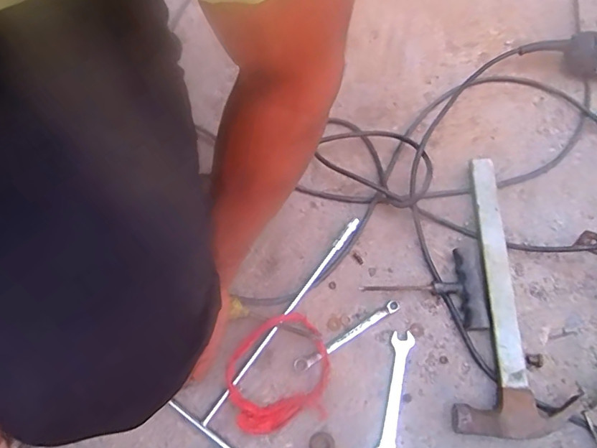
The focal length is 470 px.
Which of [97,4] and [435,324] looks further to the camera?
[435,324]

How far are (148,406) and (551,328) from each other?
1.466 ft

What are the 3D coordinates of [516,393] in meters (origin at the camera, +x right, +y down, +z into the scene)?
(0.218, 0.170, 0.467)

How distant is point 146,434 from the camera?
0.481 meters

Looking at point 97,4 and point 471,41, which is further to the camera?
point 471,41

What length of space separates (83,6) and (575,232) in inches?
22.60

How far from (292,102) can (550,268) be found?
40.9cm

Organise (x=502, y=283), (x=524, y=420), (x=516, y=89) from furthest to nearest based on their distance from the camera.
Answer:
(x=516, y=89)
(x=502, y=283)
(x=524, y=420)

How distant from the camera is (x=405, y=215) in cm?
59.0

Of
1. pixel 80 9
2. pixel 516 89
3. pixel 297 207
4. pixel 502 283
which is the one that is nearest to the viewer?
pixel 80 9

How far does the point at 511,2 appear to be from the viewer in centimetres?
77.6

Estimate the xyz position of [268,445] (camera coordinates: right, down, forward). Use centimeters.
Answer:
(-3.0, 22.4, 47.1)

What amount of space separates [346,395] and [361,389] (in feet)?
0.059

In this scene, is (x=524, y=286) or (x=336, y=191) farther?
(x=336, y=191)

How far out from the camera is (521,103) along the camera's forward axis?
0.682 m

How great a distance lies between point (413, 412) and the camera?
0.490m

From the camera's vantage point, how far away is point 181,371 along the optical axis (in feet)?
1.012

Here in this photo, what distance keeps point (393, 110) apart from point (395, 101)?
1.7 centimetres

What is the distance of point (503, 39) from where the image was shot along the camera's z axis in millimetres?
728

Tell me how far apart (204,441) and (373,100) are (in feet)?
1.640

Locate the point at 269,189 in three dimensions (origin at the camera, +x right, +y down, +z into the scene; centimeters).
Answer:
(-2.6, -3.1, 41.9)

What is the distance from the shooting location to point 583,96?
2.201ft

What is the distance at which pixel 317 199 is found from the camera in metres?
0.611
